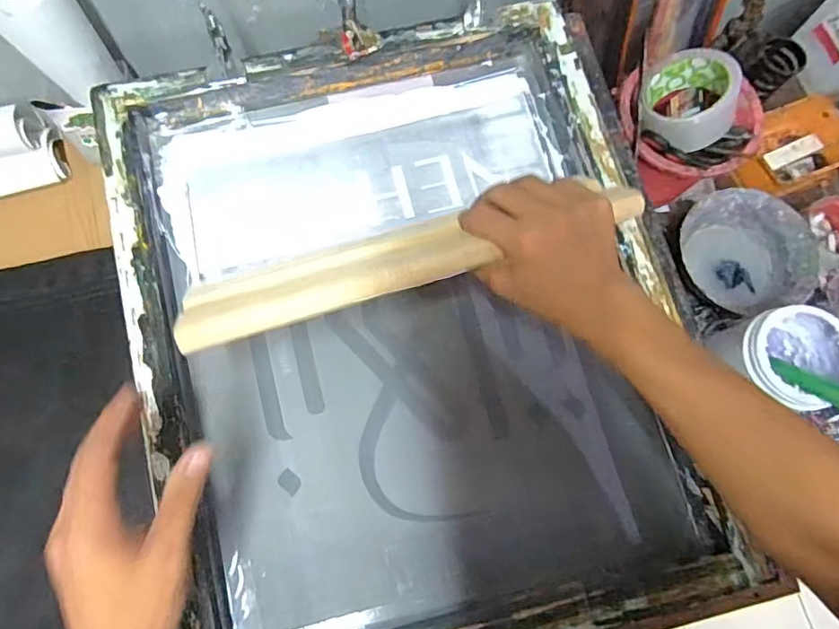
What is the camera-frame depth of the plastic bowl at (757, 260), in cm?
62.4
